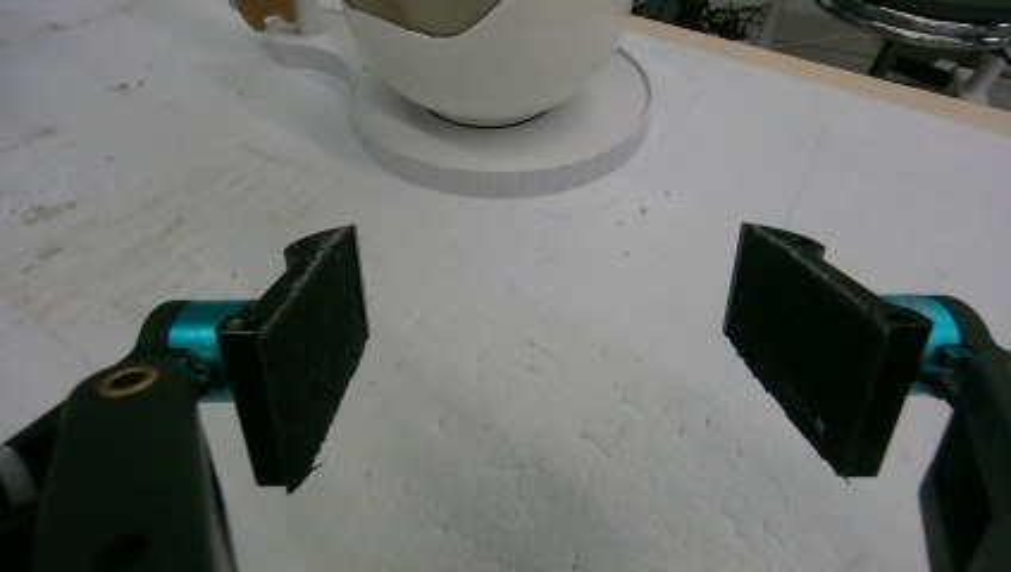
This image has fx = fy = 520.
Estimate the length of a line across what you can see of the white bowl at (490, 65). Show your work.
True size ~ 10.6 cm
Edges: (368, 63), (602, 63)
Size in the image = 602 - 368 = 234 px
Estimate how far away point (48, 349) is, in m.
0.19
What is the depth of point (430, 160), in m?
0.24
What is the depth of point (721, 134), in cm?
28.1
